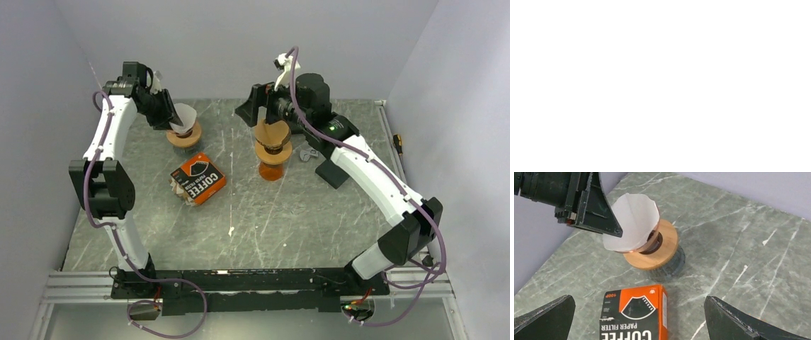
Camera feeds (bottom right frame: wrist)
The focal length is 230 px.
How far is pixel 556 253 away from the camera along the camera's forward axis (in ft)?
2.333

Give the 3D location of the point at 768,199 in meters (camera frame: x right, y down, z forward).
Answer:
(0.246, -0.131, 0.568)

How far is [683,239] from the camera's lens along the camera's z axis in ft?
1.955

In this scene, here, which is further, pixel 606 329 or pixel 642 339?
pixel 606 329

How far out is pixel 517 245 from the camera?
0.646 m

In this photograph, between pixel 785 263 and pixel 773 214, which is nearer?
pixel 785 263

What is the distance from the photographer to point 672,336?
0.481 metres

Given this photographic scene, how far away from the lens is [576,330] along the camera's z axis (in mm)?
556

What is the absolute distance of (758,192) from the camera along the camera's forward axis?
571mm

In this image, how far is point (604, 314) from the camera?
0.488m

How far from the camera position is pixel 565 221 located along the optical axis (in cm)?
33.2

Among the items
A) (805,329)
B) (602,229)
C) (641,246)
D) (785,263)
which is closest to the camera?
(602,229)

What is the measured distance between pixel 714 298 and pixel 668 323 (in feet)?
1.257

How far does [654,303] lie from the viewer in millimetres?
467

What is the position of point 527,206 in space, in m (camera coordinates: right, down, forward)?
(-0.370, -0.136, 0.621)

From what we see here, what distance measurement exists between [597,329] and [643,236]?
0.922ft

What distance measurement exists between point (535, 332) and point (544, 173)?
264mm

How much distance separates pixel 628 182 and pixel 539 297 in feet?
1.480

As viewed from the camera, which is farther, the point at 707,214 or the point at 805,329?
the point at 707,214

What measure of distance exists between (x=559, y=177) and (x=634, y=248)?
15.5 centimetres

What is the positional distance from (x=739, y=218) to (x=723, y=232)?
0.170ft

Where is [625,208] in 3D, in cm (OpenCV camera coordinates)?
(-6.8, -8.6, 42.8)

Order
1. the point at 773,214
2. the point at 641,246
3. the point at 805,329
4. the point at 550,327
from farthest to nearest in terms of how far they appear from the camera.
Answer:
the point at 773,214 > the point at 805,329 > the point at 641,246 > the point at 550,327
